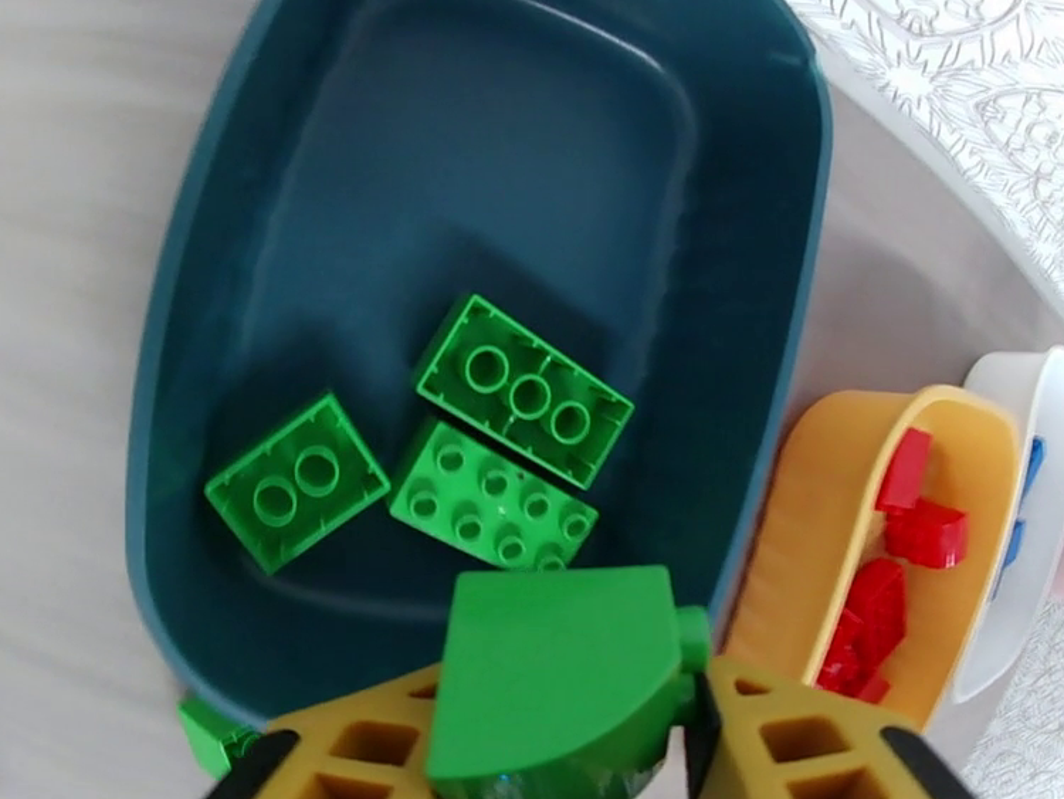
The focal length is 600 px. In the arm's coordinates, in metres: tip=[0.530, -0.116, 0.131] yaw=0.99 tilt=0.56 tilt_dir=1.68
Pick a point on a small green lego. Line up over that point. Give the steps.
Small green lego: pixel (568, 670)
Spot straight below the gripper: (584, 698)
Error right in the image ~ -0.012 m
Error up in the image ~ 0.020 m
Image right, in the arm's axes = (cos(yaw), sin(yaw)) = (cos(0.99), sin(0.99)) = (0.549, 0.836)
Image up, in the arm's axes = (-sin(yaw), cos(yaw)) = (-0.836, 0.549)
Move = error right * image right + error up * image up = -0.012 * (0.549, 0.836) + 0.020 * (-0.836, 0.549) = (-0.023, 0.001) m
New position = tip + move = (0.530, -0.116) + (-0.023, 0.001) = (0.507, -0.115) m
Distance to move = sqrt((-0.023)**2 + 0.001**2) = 0.023 m
Lined up to begin with (within 0.02 m)? 0.023 >= 0.02, so no
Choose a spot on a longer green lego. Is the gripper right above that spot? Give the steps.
Longer green lego: pixel (485, 371)
Spot straight below the gripper: (584, 698)
Error right in the image ~ 0.016 m (measured parallel to the ground, though from here the point appears left of the landing spot)
Error up in the image ~ 0.047 m
Image right, in the arm's axes = (cos(yaw), sin(yaw)) = (cos(0.99), sin(0.99)) = (0.549, 0.836)
Image up, in the arm's axes = (-sin(yaw), cos(yaw)) = (-0.836, 0.549)
Move = error right * image right + error up * image up = 0.016 * (0.549, 0.836) + 0.047 * (-0.836, 0.549) = (-0.031, 0.039) m
New position = tip + move = (0.530, -0.116) + (-0.031, 0.039) = (0.499, -0.077) m
Distance to move = sqrt((-0.031)**2 + 0.039**2) = 0.050 m
Lined up (within 0.02 m)? 0.050 >= 0.02, so no
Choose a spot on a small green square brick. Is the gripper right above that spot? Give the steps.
Small green square brick: pixel (304, 481)
Spot straight below the gripper: (584, 698)
Error right in the image ~ -0.039 m
Error up in the image ~ 0.019 m
Image right, in the arm's axes = (cos(yaw), sin(yaw)) = (cos(0.99), sin(0.99)) = (0.549, 0.836)
Image up, in the arm's axes = (-sin(yaw), cos(yaw)) = (-0.836, 0.549)
Move = error right * image right + error up * image up = -0.039 * (0.549, 0.836) + 0.019 * (-0.836, 0.549) = (-0.037, -0.022) m
New position = tip + move = (0.530, -0.116) + (-0.037, -0.022) = (0.493, -0.138) m
Distance to move = sqrt((-0.037)**2 + (-0.022)**2) = 0.043 m
Lined up (within 0.02 m)? 0.043 >= 0.02, so no
